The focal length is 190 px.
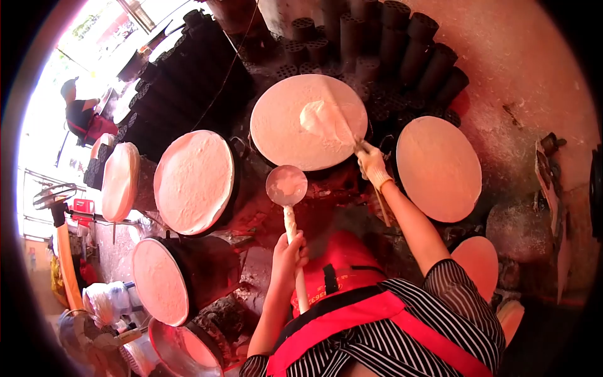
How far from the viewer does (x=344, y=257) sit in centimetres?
57.3

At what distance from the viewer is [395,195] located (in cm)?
42.1

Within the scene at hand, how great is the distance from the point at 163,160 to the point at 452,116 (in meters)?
1.292

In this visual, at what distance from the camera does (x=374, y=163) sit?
0.466m

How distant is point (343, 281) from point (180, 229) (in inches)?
21.95

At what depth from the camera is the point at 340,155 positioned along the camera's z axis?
557mm

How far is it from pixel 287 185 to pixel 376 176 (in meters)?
0.218

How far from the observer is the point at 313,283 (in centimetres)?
49.4

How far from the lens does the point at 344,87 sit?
1.956ft

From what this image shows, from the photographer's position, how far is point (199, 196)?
1.846 ft

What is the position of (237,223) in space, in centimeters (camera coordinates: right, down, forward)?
(-30.8, 12.3, 74.2)

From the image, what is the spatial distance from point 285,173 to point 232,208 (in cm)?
25.5

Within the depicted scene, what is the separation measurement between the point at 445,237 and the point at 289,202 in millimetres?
653

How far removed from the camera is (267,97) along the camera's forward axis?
0.614m

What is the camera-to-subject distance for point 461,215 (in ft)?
1.660

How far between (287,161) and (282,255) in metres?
0.296

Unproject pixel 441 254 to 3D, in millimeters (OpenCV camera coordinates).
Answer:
(258, 122, 315)

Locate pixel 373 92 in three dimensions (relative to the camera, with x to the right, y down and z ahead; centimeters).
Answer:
(24.9, -42.1, 70.1)
